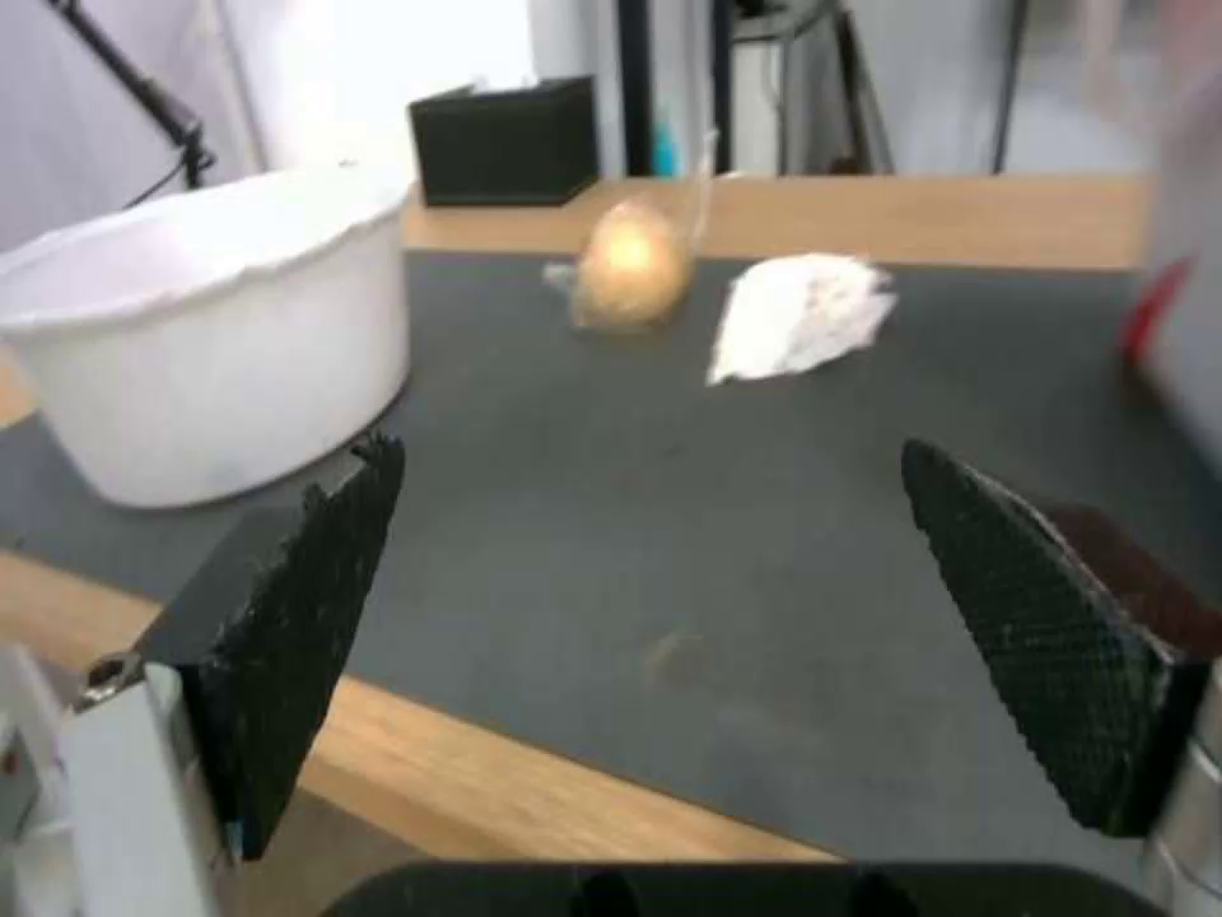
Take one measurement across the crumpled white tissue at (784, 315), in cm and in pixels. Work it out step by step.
Actual span ~ 11.3 cm
Edge pixels: (718, 325), (895, 301)
Apparent span = sqrt((895 - 718)**2 + (325 - 301)**2) = 179 px
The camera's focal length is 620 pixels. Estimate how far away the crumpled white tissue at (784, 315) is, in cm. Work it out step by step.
Depth = focal length * actual span / apparent span = 620 * 11.3 / 179 = 39.1 cm
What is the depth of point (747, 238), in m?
0.574
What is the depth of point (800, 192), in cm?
66.9
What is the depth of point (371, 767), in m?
0.217
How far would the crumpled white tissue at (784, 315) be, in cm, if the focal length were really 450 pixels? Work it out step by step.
Depth = focal length * actual span / apparent span = 450 * 11.3 / 179 = 28.4 cm
